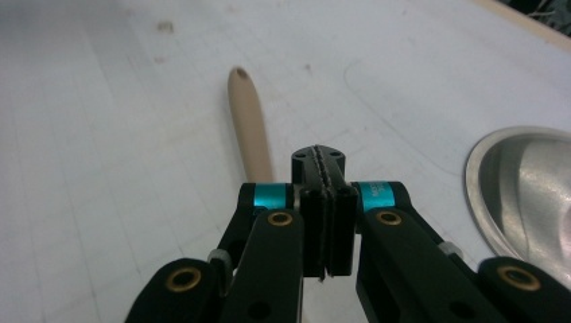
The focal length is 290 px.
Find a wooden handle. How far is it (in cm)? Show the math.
Pixel: (248, 127)
Endpoints: (234, 128), (263, 122)
Span in pixels = √((263 − 234)² + (128 − 122)²) = 30 px
Actual span ≈ 2.3 cm
Depth = focal length × actual span ÷ span in pixels = 290 × 2.3 ÷ 30 = 22.2 cm
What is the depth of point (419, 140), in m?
0.219
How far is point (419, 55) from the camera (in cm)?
28.1
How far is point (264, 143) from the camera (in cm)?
21.5
